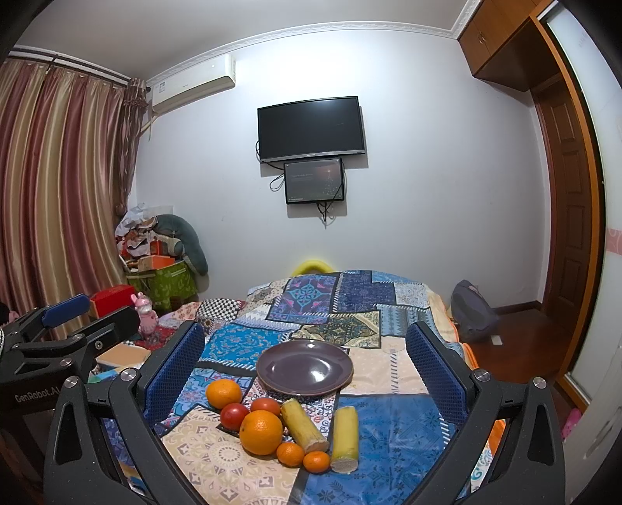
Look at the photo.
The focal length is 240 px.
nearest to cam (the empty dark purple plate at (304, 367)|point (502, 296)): empty dark purple plate at (304, 367)
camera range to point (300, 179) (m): 1.55
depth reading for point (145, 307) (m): 0.96
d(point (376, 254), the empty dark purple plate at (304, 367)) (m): 1.30
